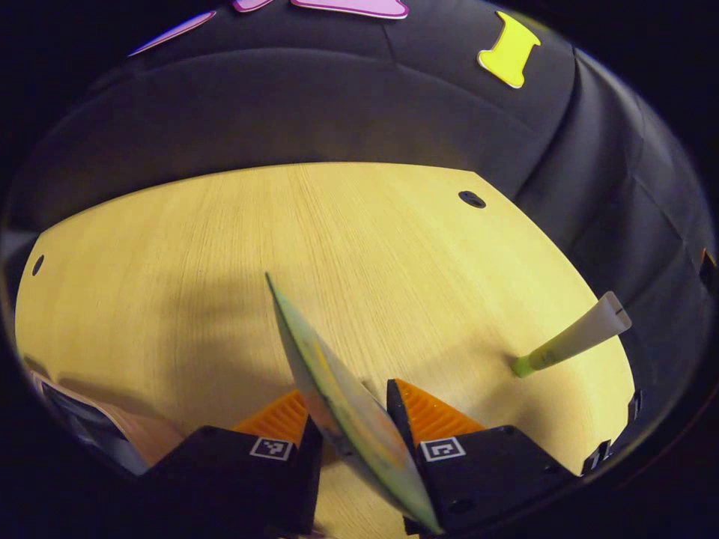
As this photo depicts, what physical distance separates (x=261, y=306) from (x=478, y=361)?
0.622 ft

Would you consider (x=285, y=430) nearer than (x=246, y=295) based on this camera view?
Yes

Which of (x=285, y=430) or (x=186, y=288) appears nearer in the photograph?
(x=285, y=430)

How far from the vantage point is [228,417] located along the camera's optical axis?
112 mm

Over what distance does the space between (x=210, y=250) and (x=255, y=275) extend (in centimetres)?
6.0

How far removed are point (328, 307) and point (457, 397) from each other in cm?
13.4

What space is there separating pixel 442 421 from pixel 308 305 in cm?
13.5

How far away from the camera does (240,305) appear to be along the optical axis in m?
0.17

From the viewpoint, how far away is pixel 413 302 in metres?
0.20

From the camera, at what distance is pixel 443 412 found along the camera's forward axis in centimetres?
8.7

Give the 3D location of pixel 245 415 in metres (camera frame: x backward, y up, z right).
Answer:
(-0.117, -0.108, -0.075)

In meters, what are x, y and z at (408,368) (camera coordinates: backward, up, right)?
(-0.163, -0.085, 0.037)

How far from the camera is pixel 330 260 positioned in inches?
8.49

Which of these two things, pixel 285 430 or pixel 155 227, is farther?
pixel 155 227

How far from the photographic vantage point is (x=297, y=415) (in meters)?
0.09

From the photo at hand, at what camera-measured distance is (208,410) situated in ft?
0.37

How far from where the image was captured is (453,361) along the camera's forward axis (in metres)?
0.17

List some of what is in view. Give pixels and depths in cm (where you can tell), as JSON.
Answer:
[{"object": "suitcase", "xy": [93, 423]}, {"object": "wooden table", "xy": [329, 239]}, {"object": "green cap", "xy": [523, 367], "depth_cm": 16.7}, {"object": "thin flat skin care sachet", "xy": [337, 390]}]
